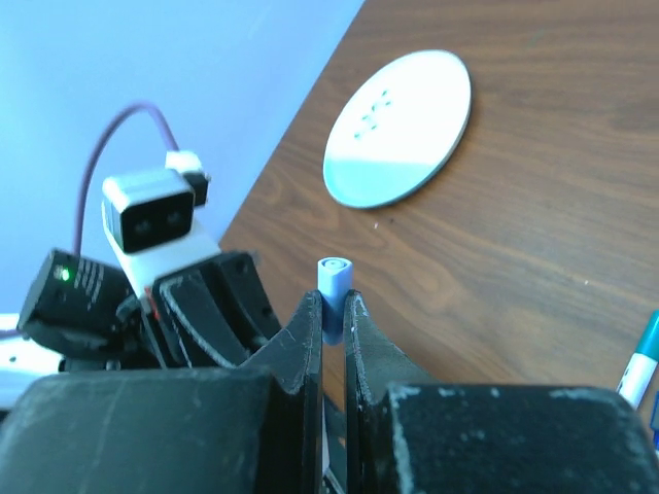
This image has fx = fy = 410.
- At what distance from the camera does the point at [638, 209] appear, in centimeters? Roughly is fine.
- 28 cm.
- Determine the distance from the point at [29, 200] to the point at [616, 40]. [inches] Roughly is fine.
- 28 in.
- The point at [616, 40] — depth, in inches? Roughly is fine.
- 13 in.
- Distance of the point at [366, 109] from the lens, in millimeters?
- 534 mm.
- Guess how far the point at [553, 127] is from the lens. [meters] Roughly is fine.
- 0.35 m.
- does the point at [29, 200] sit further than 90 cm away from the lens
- Nope.
